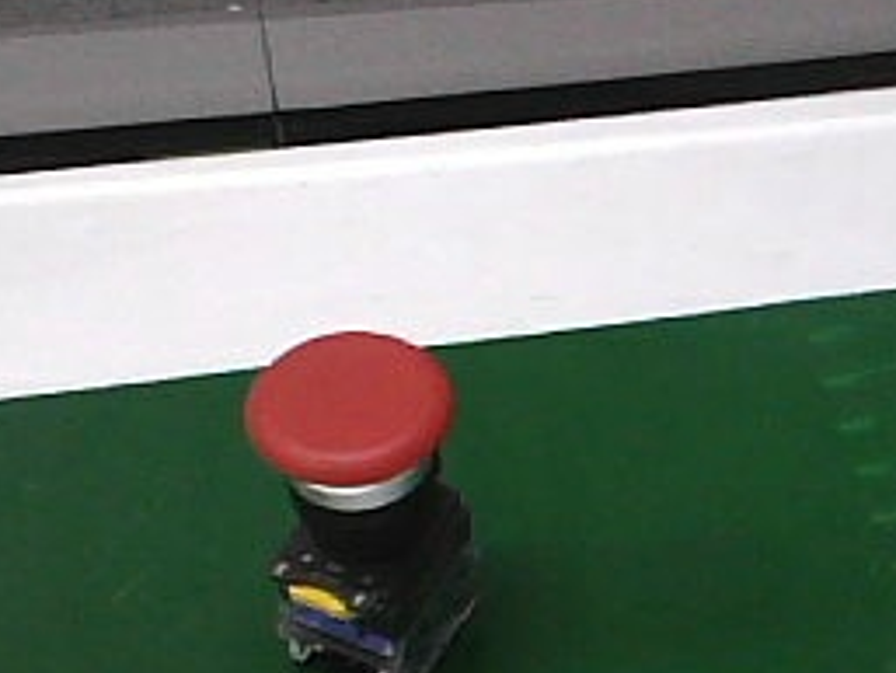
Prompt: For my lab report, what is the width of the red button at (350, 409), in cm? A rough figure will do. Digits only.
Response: 4

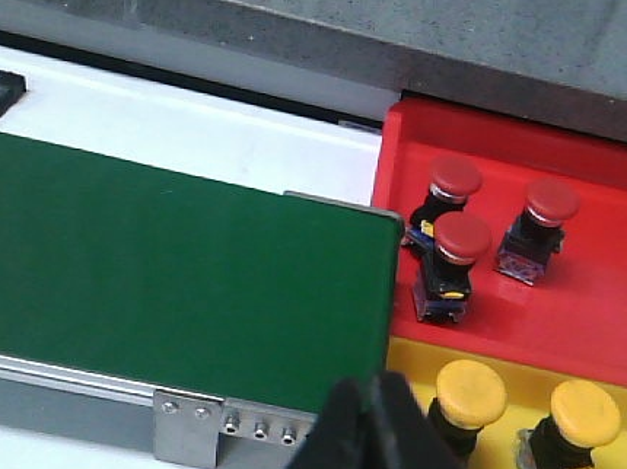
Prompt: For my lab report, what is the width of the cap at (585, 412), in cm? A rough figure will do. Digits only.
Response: 4

